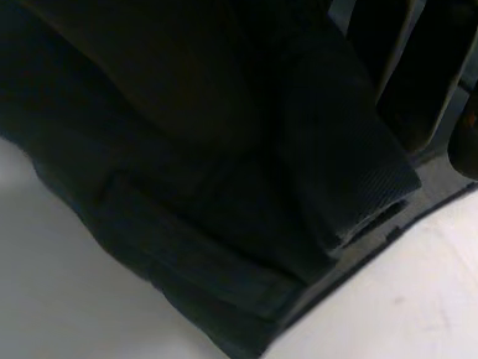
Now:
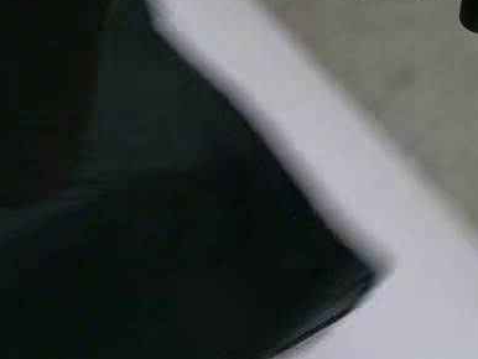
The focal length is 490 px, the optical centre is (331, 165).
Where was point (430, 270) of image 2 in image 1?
out of view
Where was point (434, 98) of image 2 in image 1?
out of view
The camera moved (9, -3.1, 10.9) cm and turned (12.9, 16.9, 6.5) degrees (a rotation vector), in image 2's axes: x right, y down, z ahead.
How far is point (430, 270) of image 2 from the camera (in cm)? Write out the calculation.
Same point in image 1: out of view, so can't triangulate
Depth: about 47.1 cm
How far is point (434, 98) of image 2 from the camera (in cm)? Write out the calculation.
Same point in image 1: out of view, so can't triangulate
Depth: about 59.2 cm
